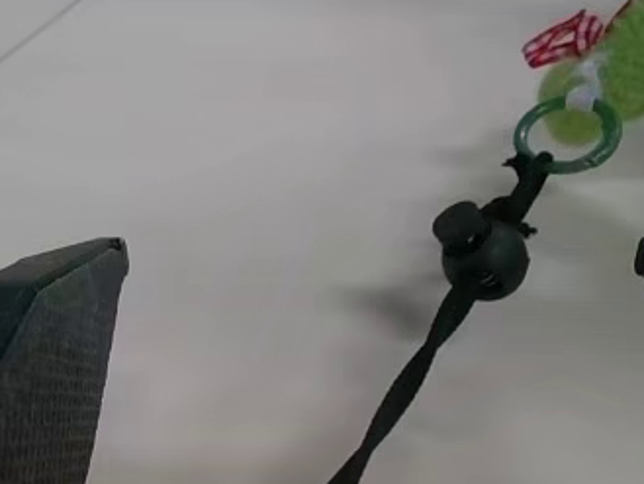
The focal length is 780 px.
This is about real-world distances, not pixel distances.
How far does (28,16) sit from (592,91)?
0.785 ft

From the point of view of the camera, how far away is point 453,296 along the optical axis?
0.548 ft

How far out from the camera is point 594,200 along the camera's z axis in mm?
214

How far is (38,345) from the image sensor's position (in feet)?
0.241

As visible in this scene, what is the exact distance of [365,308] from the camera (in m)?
0.186

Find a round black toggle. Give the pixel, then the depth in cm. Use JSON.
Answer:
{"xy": [486, 249], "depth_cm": 14.9}

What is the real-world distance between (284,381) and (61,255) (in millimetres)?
88

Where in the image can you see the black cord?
[402,392]

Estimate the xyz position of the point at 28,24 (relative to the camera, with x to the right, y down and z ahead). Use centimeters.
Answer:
(-12.1, -9.0, 31.3)

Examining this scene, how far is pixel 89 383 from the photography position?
0.088m

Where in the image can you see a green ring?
(564, 130)

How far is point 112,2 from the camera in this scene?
1.068 feet

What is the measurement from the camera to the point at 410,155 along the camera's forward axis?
233 mm

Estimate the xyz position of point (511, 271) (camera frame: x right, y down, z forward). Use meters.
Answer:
(0.037, 0.006, 0.150)

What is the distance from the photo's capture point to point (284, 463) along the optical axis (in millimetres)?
152
